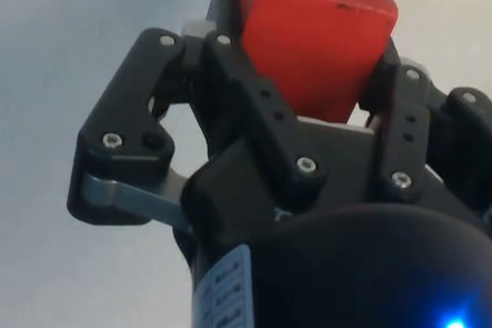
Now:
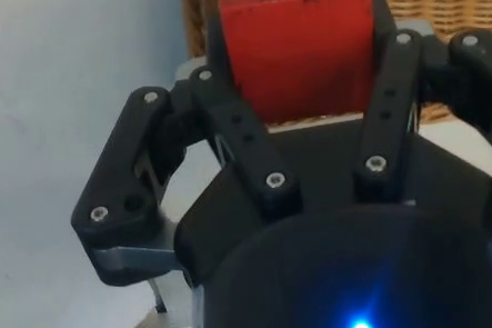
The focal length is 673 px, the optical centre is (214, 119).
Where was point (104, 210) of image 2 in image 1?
moved
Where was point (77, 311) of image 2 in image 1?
out of view
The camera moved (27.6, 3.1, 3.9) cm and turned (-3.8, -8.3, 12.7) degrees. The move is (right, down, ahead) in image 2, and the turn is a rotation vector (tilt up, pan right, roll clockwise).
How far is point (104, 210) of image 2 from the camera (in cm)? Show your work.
Match in image 1: it moved, so can't triangulate
Estimated depth ~ 14.8 cm
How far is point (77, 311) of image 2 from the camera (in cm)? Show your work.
Match in image 1: out of view, so can't triangulate
Estimated depth ~ 58.2 cm
